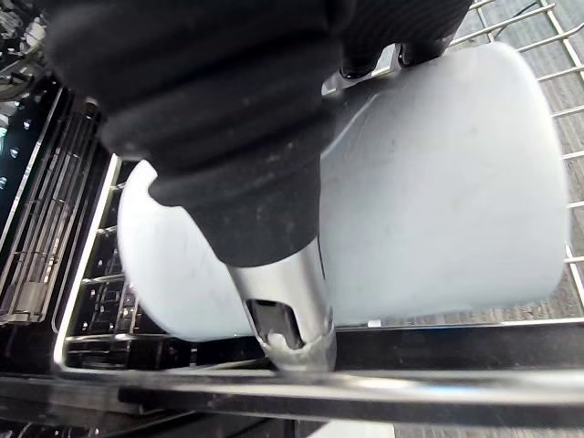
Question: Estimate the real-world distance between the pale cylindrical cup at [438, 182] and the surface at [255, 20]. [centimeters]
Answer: 5.0 centimeters

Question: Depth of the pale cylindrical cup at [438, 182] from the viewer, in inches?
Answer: 2.5 inches

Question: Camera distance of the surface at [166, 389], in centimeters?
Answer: 8.0 centimeters

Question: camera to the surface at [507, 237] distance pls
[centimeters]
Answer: 6.6 centimeters

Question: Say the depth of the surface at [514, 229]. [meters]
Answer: 0.066 meters

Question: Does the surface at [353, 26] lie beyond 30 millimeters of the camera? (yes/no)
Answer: yes

